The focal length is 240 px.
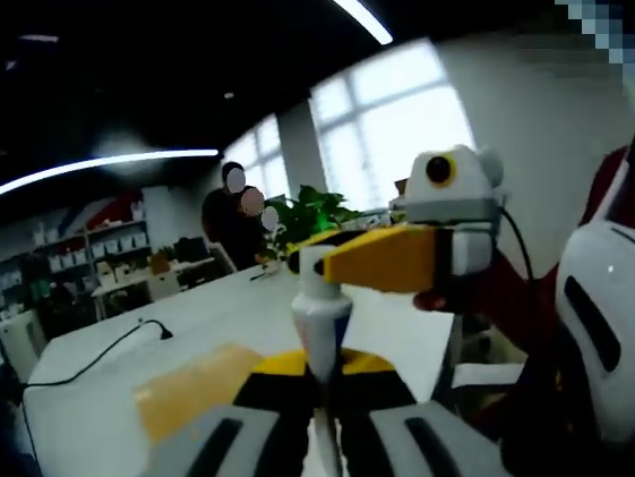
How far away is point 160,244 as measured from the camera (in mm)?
4317

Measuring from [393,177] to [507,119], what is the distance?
1.387 meters

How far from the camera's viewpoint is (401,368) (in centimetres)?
26.2

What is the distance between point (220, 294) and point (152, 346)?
0.459 meters

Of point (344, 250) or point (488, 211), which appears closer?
point (344, 250)

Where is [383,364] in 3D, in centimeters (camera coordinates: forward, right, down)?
(9.0, 2.8, 5.4)

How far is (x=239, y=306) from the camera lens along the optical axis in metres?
0.696

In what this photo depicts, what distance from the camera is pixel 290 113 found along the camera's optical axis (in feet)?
10.056

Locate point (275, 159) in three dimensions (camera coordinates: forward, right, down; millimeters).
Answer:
(3430, -640, -1204)

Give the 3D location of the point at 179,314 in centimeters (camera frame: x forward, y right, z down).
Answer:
(70.6, -49.1, 26.4)

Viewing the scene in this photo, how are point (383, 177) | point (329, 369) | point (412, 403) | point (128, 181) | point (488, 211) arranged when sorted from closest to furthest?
point (412, 403)
point (329, 369)
point (488, 211)
point (383, 177)
point (128, 181)

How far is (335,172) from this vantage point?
2.816 m

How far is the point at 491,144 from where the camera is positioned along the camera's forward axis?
1608 mm

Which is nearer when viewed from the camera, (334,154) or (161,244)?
(334,154)

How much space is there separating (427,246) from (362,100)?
2820 millimetres

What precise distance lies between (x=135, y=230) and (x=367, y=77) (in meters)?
5.046

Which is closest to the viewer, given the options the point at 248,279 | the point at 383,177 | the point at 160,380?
the point at 160,380

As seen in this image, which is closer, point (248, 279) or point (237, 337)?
point (237, 337)

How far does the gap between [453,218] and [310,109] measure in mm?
3194

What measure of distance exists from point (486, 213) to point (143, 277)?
330.7 centimetres

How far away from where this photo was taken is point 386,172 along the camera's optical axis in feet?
7.870

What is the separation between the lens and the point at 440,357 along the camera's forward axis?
25.6 centimetres

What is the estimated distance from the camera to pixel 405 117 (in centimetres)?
211.3
